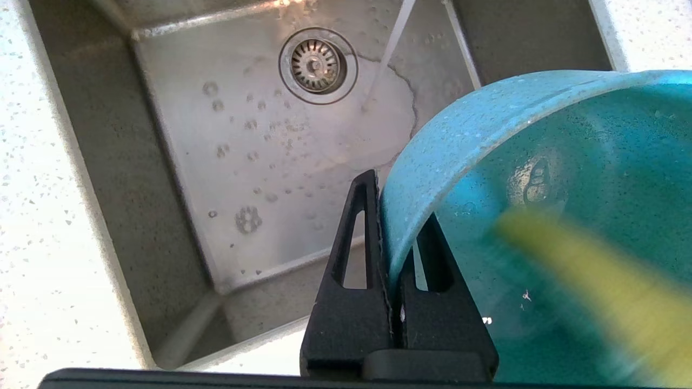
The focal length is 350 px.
### distance camera the spot at pixel (x=540, y=242)
A rough figure will do. Answer in a sentence.
The estimated depth of the spot at pixel (x=540, y=242) from the camera is 17 cm.

### For the strainer drain and the spot at pixel (x=62, y=300), which is farther from the camera? Answer in a sentence.
Ranking the strainer drain and the spot at pixel (x=62, y=300) by depth, the farther comes out as the strainer drain.

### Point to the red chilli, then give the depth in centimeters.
I can't spot any red chilli.

